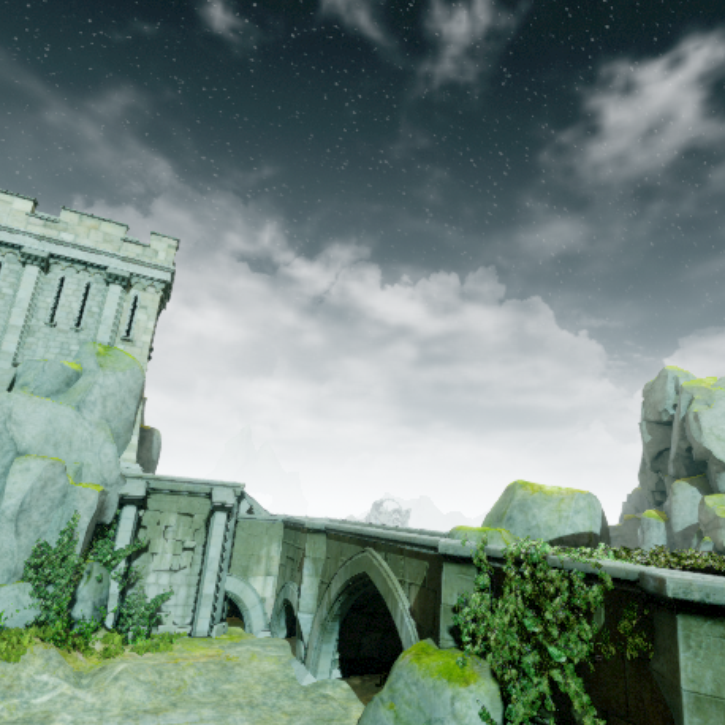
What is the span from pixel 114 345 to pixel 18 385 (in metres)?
3.79

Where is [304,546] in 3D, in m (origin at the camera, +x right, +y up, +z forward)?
(-2.21, -7.33, 20.02)

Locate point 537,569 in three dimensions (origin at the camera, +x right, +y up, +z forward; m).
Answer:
(2.92, -3.44, 8.17)

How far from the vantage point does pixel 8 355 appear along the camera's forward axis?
2080 cm

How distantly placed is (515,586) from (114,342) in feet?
65.1

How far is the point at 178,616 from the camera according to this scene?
20582 mm

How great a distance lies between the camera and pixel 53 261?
2239 centimetres

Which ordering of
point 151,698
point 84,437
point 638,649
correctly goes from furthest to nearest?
point 84,437 → point 151,698 → point 638,649

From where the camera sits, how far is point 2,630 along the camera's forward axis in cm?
1566

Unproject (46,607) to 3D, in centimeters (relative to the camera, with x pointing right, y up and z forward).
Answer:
(-1036, -812, 1718)

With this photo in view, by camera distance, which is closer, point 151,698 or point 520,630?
point 520,630

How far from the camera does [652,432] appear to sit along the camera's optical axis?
46.6 metres

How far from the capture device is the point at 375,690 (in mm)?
15744

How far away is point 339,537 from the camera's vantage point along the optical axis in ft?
55.5

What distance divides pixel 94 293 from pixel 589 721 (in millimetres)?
23158

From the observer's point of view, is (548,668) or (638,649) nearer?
(638,649)

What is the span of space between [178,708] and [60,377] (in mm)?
12948

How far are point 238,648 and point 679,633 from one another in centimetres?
1784

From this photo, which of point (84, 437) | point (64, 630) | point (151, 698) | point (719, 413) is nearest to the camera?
point (151, 698)

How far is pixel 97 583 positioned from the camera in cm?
1899

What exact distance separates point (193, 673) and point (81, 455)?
8938mm

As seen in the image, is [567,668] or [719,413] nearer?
[567,668]

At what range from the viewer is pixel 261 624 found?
21808 mm
